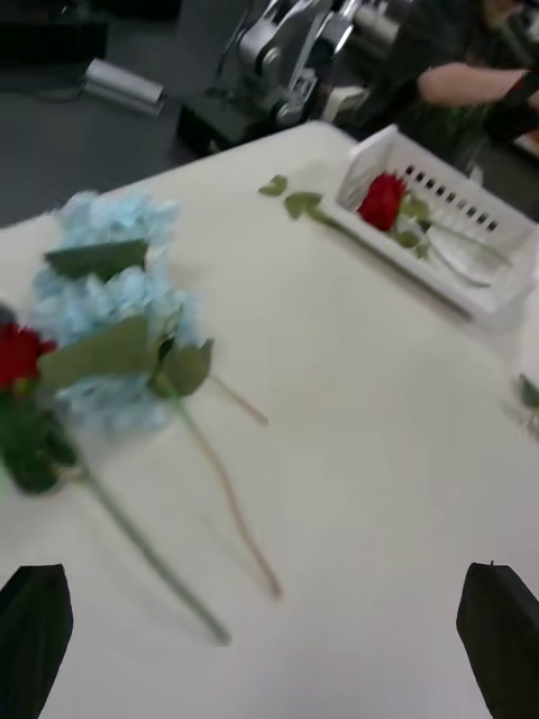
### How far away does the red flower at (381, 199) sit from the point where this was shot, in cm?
75.3 cm

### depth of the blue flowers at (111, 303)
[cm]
36.9 cm

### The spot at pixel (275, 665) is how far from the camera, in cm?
33.0 cm

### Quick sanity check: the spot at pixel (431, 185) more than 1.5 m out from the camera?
No

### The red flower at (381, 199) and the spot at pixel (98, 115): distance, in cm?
197.2 cm

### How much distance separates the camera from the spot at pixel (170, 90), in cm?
261.0 cm

